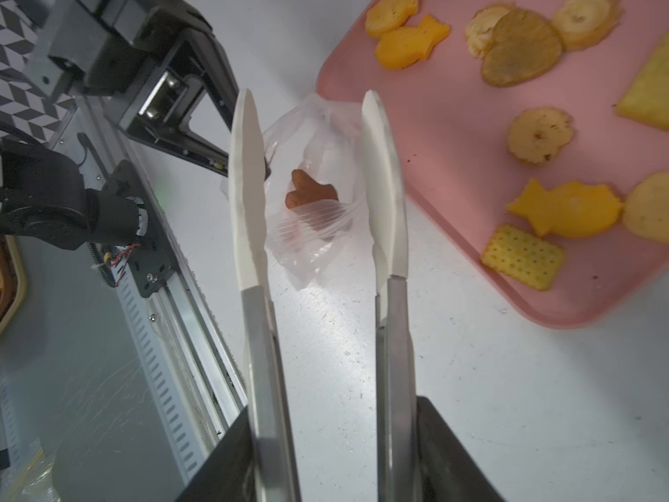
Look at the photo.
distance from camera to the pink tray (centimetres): 25.4
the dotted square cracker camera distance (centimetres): 21.2
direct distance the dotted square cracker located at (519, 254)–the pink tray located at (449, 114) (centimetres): 12.3
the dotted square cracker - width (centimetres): 3.2
